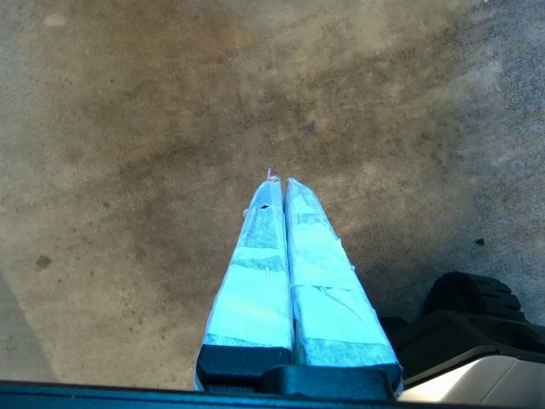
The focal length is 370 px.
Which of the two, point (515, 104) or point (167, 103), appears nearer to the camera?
point (167, 103)

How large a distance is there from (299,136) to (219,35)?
0.169m

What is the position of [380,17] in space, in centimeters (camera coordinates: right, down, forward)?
(14.0, -24.3, 49.6)

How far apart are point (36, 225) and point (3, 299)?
14.0 centimetres

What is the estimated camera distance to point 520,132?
54.3cm

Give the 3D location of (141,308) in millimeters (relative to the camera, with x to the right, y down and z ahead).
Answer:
(-205, 162, 565)

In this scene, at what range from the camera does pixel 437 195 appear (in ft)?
1.823

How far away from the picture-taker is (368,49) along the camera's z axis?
0.504 metres

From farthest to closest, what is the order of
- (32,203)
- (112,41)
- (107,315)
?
(107,315)
(32,203)
(112,41)

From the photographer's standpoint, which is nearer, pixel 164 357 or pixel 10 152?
pixel 10 152

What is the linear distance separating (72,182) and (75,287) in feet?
0.543

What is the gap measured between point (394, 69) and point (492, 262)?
1.073 ft

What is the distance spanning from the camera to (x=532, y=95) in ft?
1.747

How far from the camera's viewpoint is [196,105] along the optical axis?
50.2 cm

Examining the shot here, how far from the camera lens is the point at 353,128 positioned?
1.726 feet

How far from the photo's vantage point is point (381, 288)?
1.914 feet

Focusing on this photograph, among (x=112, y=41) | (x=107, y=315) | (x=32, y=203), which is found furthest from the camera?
(x=107, y=315)

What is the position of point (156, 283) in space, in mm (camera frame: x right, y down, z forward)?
(-178, 121, 557)

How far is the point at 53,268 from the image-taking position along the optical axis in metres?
0.542

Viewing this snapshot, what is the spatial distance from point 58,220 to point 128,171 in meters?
0.131

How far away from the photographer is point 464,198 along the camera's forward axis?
560mm

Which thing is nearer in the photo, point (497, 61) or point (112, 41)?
point (112, 41)

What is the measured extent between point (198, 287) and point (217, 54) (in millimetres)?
336
